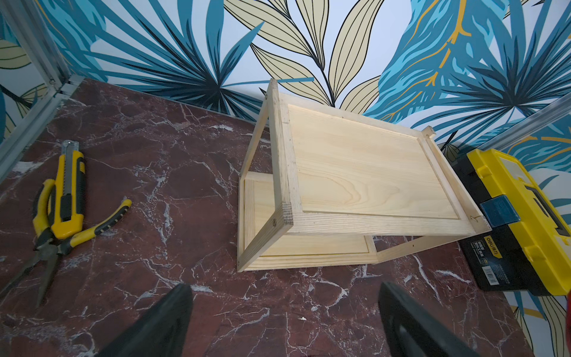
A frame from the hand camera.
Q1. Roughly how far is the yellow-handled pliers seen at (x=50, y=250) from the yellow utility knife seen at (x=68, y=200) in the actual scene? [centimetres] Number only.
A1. 6.7

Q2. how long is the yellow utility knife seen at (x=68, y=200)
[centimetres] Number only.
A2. 15.5

